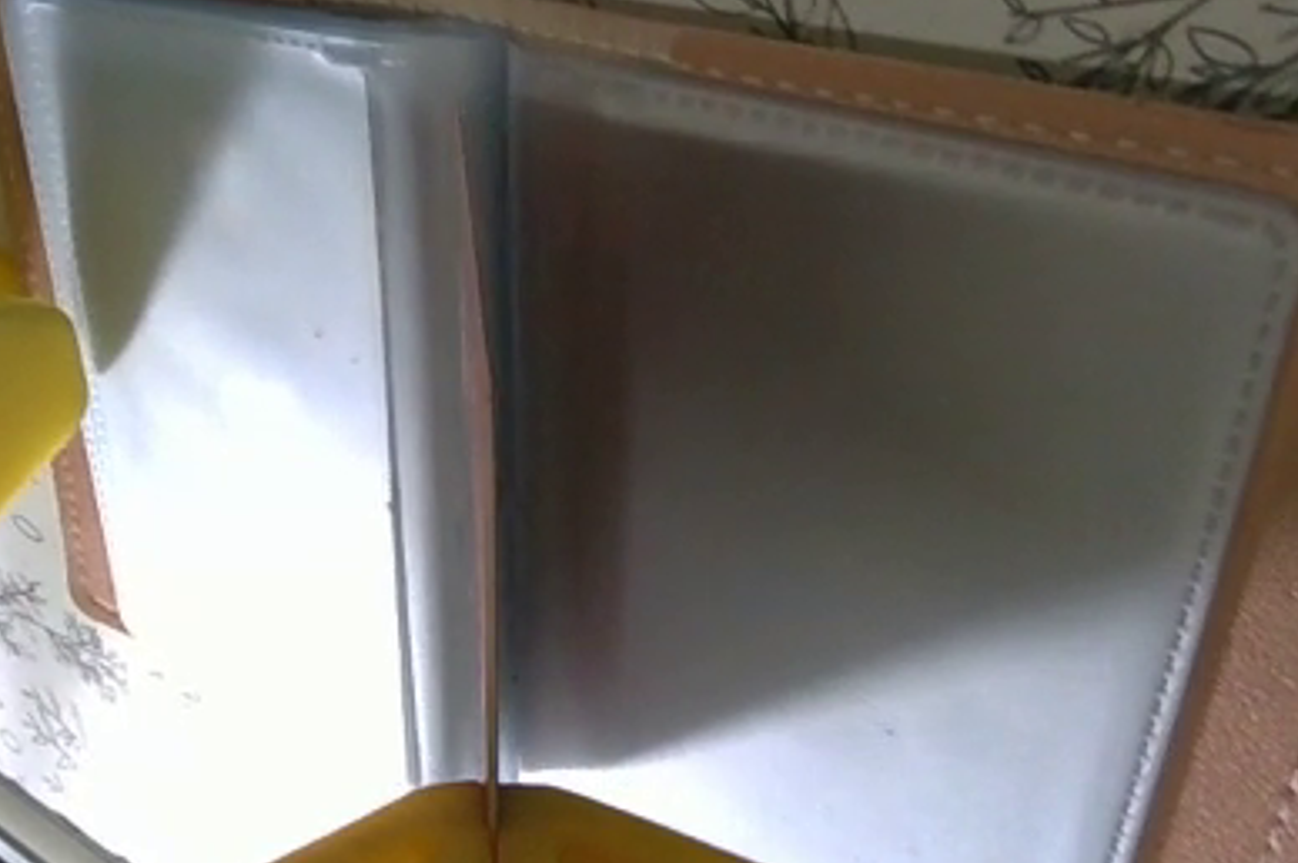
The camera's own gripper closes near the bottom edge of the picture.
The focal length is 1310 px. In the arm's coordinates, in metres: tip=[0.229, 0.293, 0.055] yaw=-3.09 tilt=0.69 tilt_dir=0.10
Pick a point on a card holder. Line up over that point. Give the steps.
Card holder: pixel (991, 453)
Going straight down, the gripper lands at: (778, 567)
Gap right in the image ≈ 0.017 m
Gap up in the image ≈ 0.019 m
Image right, in the arm's axes = (cos(yaw), sin(yaw)) = (cos(-3.09), sin(-3.09)) = (-0.999, -0.052)
Image up, in the arm's axes = (-sin(yaw), cos(yaw)) = (0.052, -0.999)
Move = gap right * image right + gap up * image up = 0.017 * (-0.999, -0.052) + 0.019 * (0.052, -0.999) = (-0.016, -0.020) m
New position = tip + move = (0.229, 0.293) + (-0.016, -0.020) = (0.213, 0.273) m
Distance to move = sqrt((-0.016)^2 + (-0.020)^2) = 0.026 m
Lined up before moving (within 0.02 m)? 0.026 >= 0.02, so no
